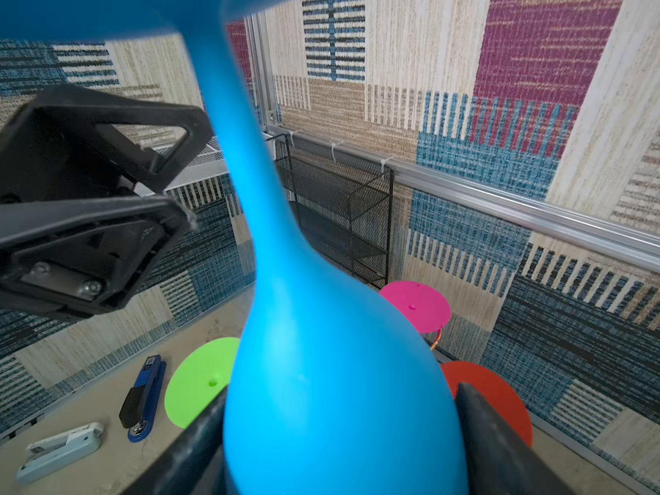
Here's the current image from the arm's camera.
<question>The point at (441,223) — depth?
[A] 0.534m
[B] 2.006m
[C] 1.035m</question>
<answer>A</answer>
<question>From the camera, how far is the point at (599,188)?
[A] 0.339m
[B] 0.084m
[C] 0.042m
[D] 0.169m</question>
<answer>A</answer>
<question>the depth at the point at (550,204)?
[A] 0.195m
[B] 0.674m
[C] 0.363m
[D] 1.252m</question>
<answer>C</answer>
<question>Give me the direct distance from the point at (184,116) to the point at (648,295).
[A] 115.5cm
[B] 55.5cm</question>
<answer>B</answer>
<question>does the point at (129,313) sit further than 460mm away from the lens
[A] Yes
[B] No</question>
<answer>A</answer>
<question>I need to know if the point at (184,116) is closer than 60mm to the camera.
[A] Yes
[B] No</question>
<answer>B</answer>
